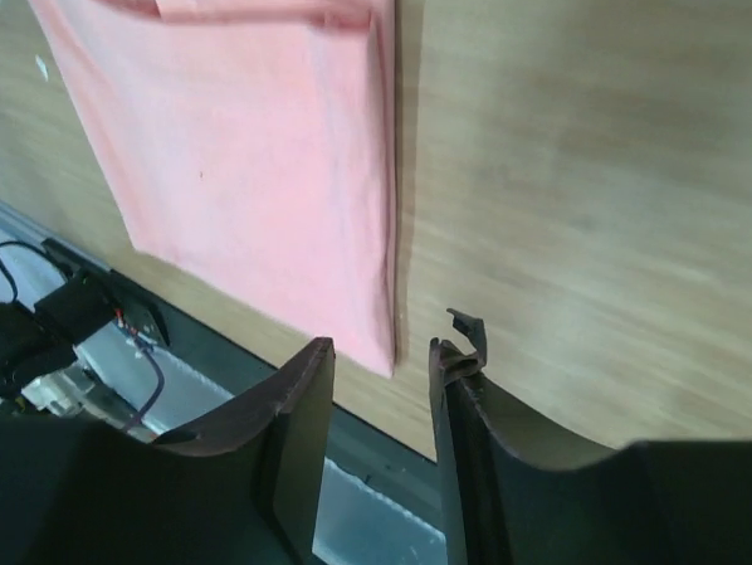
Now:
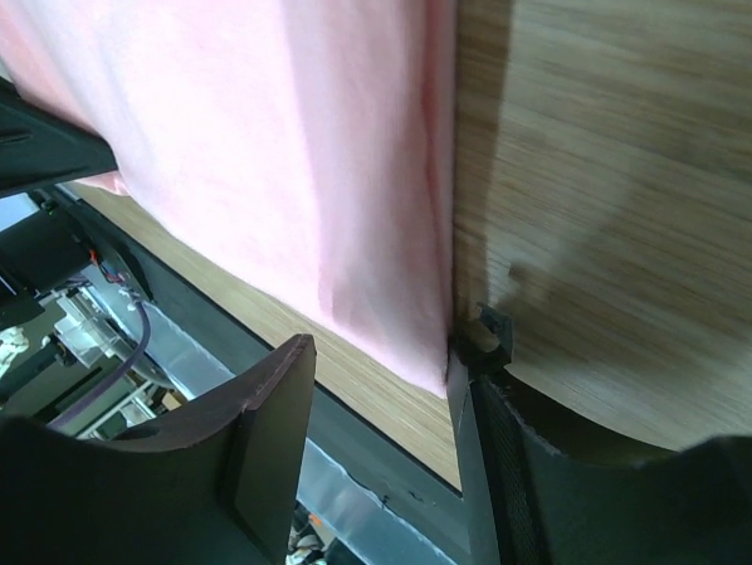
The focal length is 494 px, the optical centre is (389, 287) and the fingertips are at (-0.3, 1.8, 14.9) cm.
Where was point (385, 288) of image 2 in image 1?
[372, 312]
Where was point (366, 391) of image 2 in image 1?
[356, 392]
